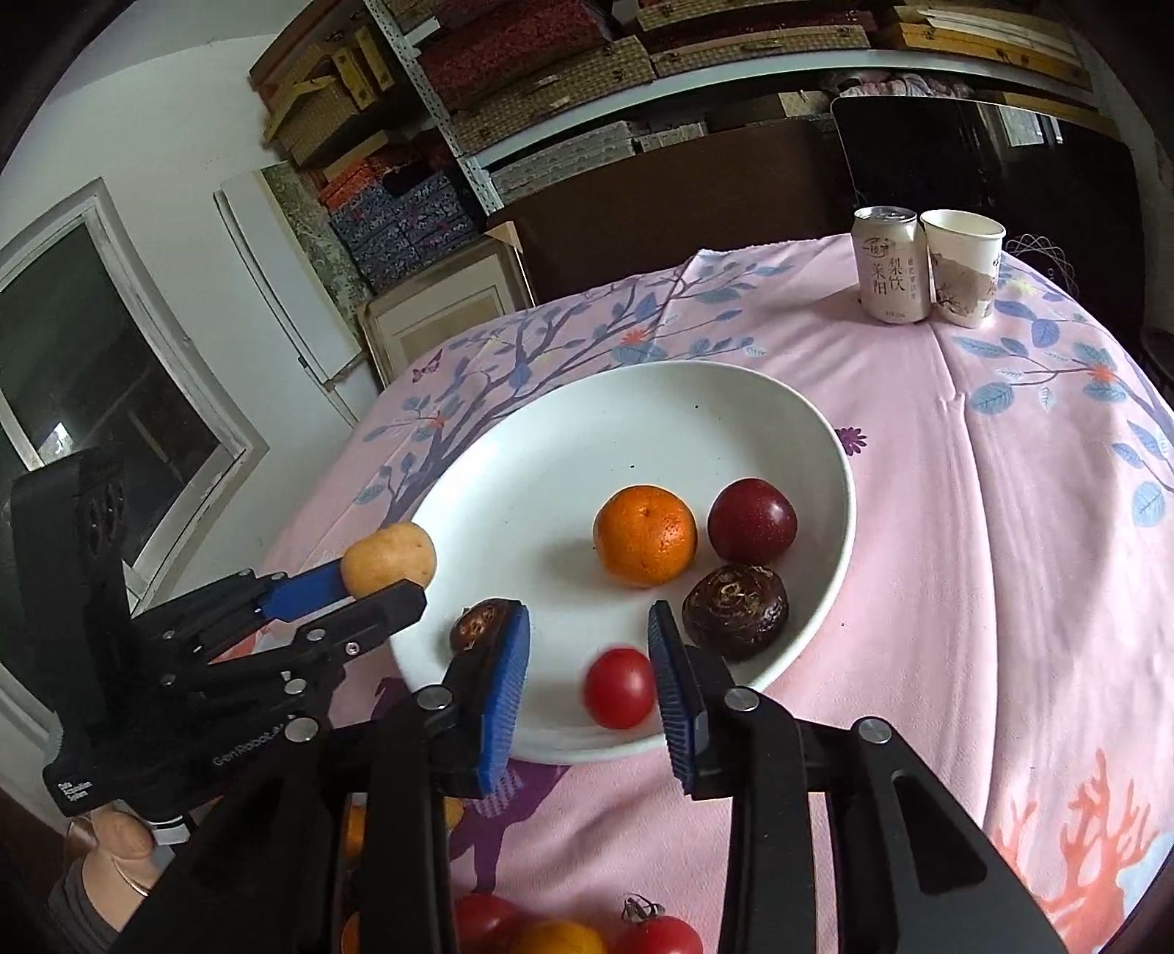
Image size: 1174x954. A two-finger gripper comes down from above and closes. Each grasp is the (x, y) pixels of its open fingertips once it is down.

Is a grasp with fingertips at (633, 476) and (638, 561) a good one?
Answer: No

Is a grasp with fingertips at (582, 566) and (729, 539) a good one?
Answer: No

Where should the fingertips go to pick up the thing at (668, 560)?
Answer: [[602, 596], [694, 509]]

